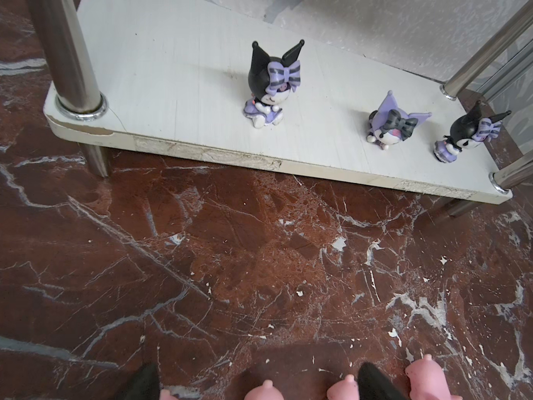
Q: If the pink pig at pixel (431, 395) started tipping sideways toward the figurine at pixel (274, 79), which side of the pink pig at pixel (431, 395), left or right as the camera sees it, would need a brace? Format: JSON
A: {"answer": "left"}
Q: In pixel coordinates with the origin at the top-left and y increasing downward, which has the smaller y value: the pink pig at pixel (431, 395) or the figurine at pixel (274, 79)? Format: JSON
A: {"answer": "the figurine"}
Q: If paint floods the photo upward from the bottom, does the figurine at pixel (274, 79) stay clear of it longer than the pink pig at pixel (431, 395)? Format: JSON
A: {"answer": "yes"}
Q: Moving a pointer rightward across the image, is the figurine at pixel (274, 79) reached after the pink pig at pixel (431, 395)? Format: JSON
A: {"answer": "no"}
